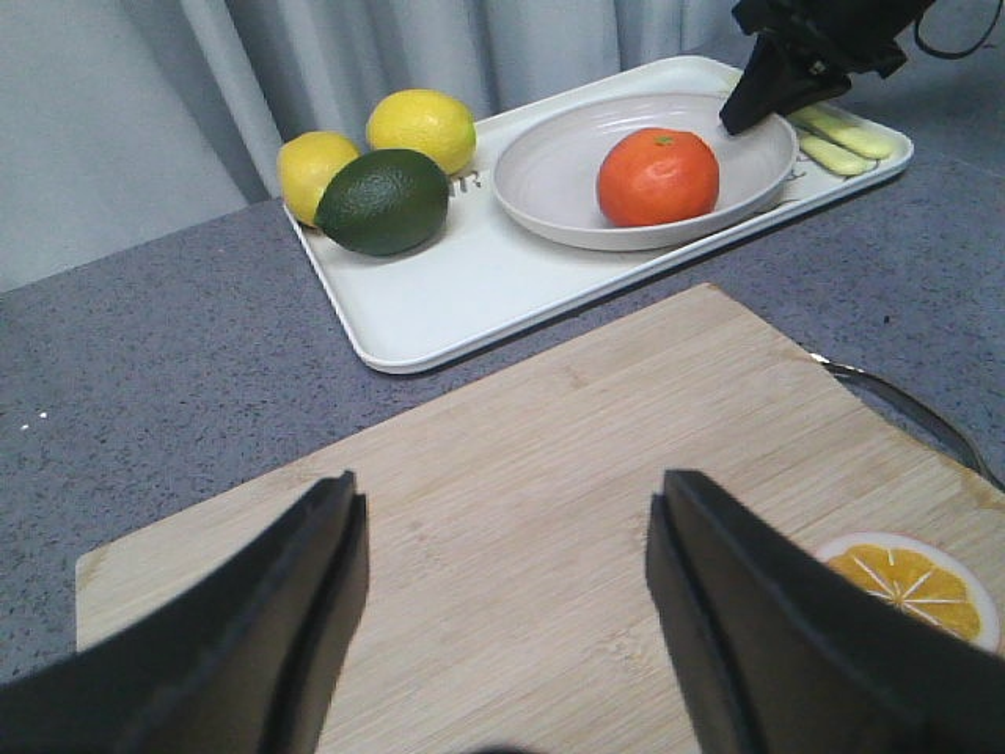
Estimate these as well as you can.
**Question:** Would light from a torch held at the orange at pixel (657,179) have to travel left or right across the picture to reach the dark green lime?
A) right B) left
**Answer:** B

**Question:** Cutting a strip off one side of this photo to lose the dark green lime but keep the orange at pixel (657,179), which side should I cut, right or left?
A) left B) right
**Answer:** A

